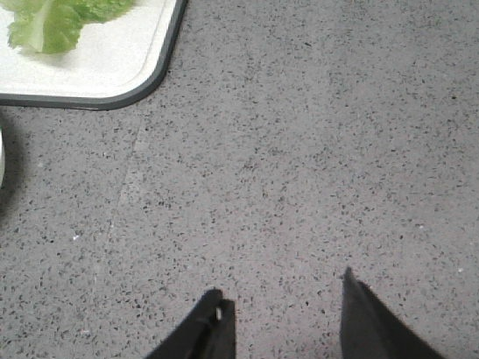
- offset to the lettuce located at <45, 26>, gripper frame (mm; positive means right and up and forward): -186, 78, 266
